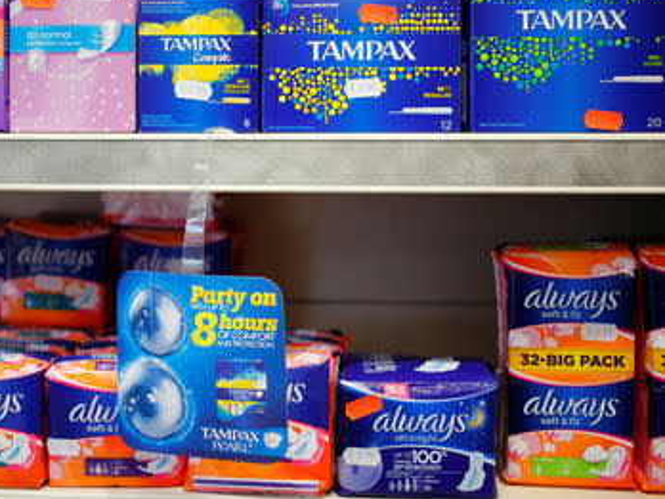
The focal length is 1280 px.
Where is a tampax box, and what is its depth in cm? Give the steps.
Location: (360, 62)
Edge pixels: (262, 62), (459, 60)
Span in pixels = √((459 − 262)² + (62 − 60)²) = 197 px
Physical span ≈ 13.9 cm
Depth = focal length × physical span / span in pixels = 1280 × 13.9 / 197 = 90.3 cm
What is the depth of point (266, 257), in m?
1.185
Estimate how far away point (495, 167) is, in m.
0.867
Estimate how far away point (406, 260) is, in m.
1.172
